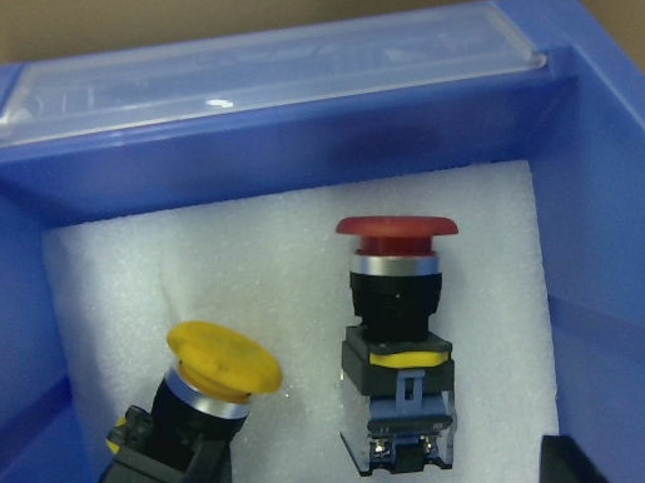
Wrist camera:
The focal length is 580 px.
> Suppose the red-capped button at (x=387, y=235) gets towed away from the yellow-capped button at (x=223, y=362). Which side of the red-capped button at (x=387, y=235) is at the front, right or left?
right
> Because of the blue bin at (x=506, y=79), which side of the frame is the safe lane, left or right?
left
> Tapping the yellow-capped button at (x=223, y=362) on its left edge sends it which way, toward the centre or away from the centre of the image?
toward the centre
